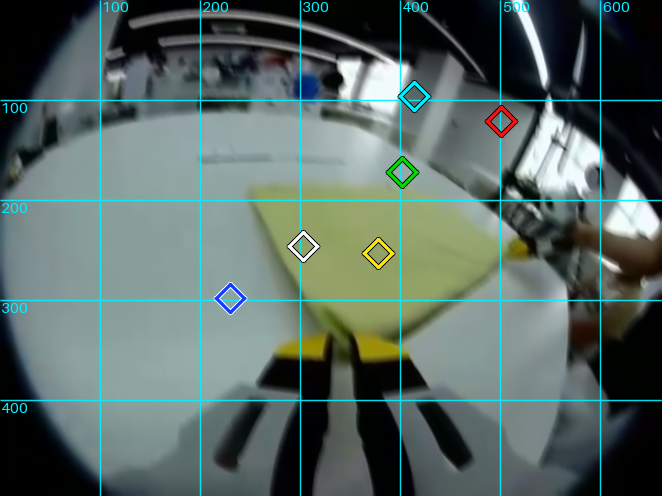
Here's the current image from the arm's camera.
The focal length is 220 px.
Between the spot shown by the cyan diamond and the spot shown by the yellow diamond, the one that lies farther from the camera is the spot shown by the cyan diamond.
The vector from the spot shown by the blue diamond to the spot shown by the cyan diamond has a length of 495.2 cm.
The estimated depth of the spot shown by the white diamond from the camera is 19.1 cm.
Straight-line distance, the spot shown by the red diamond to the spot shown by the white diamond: 513.9 cm.
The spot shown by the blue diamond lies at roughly 13.5 cm from the camera.
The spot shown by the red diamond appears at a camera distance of 311.6 cm.
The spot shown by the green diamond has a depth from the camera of 52.9 cm.
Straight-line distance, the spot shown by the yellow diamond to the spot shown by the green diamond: 39.0 cm.
